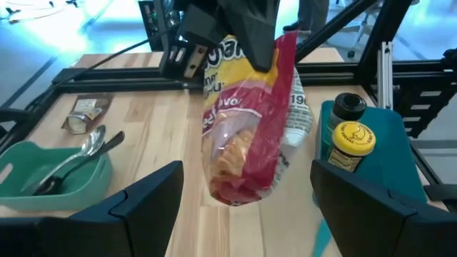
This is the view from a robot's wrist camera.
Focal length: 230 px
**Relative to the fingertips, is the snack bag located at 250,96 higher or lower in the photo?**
higher

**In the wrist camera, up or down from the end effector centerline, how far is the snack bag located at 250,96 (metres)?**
up 0.030

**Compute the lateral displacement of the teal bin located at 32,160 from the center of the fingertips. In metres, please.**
left 0.339

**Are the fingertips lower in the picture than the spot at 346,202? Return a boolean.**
false

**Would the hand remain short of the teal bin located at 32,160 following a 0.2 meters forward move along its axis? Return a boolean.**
true

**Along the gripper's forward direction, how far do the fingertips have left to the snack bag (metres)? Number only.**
0.029

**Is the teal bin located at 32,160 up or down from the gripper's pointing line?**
down

